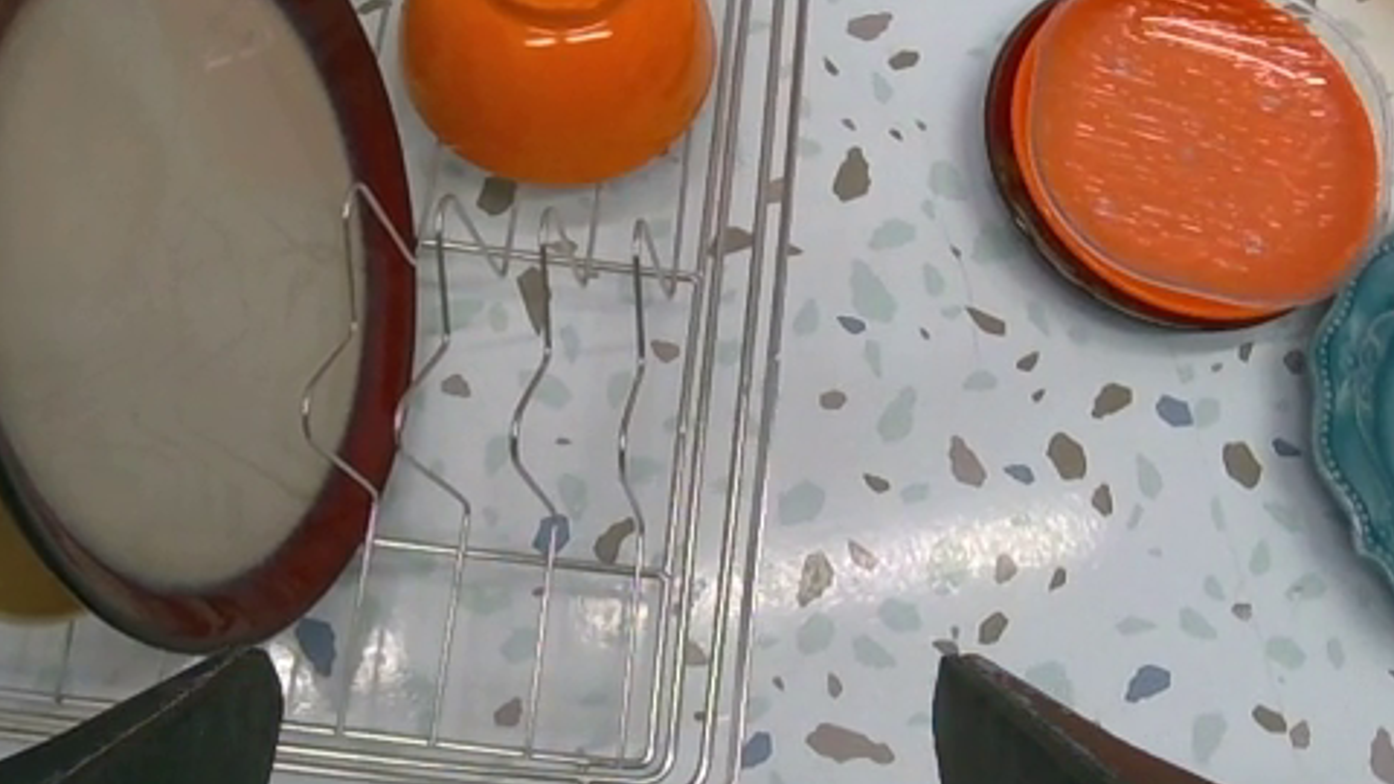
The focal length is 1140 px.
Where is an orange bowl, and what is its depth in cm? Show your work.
Position in the image: (556, 21)
Endpoints: (405, 29), (710, 29)
Apparent size = 710 - 405 = 305 px
Physical size ≈ 10.7 cm
Depth = focal length · physical size / apparent size = 1140 · 10.7 / 305 = 40.0 cm
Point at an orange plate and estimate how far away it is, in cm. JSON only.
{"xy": [1195, 137], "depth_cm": 44.8}
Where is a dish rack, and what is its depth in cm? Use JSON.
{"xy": [678, 654], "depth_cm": 39.7}
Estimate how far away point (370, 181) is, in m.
0.37
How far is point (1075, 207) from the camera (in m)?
0.43
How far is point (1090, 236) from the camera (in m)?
0.42
